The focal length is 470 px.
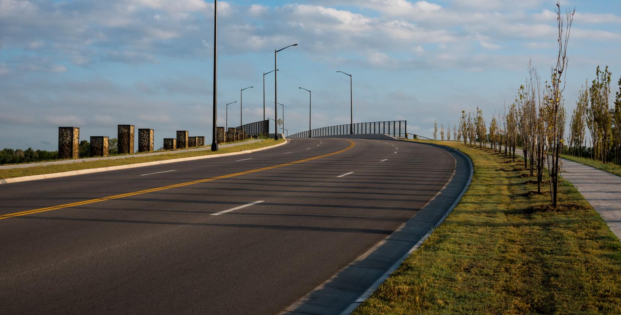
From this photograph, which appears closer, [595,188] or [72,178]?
[595,188]

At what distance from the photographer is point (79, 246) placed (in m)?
7.44

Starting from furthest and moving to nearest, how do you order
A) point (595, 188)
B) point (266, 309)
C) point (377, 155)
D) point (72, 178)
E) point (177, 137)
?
1. point (177, 137)
2. point (377, 155)
3. point (72, 178)
4. point (595, 188)
5. point (266, 309)

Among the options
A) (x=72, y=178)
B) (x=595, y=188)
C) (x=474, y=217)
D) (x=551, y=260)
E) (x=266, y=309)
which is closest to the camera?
(x=266, y=309)

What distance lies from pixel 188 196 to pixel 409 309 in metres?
8.72

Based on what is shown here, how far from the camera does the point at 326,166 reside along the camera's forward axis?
21.1m

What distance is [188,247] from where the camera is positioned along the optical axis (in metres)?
7.52

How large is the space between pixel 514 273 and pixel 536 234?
251cm

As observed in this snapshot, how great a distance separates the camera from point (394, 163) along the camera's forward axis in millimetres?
23174

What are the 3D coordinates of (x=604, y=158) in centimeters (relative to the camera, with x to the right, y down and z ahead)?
(2123, 9, 3393)

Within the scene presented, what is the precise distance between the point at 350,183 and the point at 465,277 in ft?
31.7

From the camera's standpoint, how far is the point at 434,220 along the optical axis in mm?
10023

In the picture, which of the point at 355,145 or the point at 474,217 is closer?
the point at 474,217

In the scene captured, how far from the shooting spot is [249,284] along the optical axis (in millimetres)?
5898

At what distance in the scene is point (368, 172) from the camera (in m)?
18.9

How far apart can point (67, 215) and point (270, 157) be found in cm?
1742

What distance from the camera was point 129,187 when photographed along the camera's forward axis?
14.3m

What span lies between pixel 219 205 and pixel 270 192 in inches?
90.7

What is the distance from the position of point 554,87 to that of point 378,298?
8.31 m

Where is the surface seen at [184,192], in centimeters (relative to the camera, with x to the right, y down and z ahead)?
(-356, 97, 1328)

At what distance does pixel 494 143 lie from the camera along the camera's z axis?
34.7 meters

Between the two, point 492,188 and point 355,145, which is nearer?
point 492,188

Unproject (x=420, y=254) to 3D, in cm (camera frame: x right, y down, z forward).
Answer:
(164, 143, 699)
